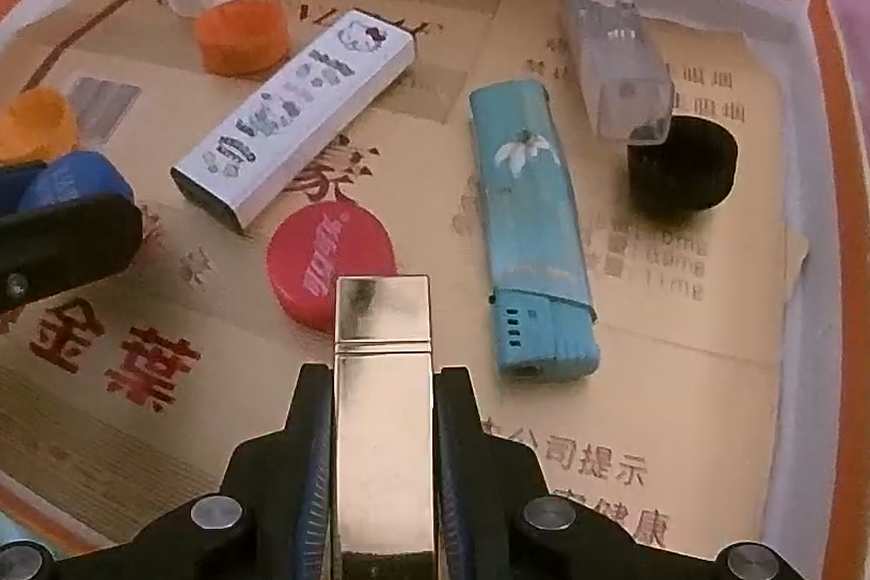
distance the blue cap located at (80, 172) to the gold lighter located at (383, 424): 9.6 centimetres
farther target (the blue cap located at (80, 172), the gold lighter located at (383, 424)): the blue cap
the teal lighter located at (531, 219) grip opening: 2.2 centimetres
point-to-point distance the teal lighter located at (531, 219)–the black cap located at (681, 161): 4.4 centimetres
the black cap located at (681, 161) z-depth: 15.7 centimetres
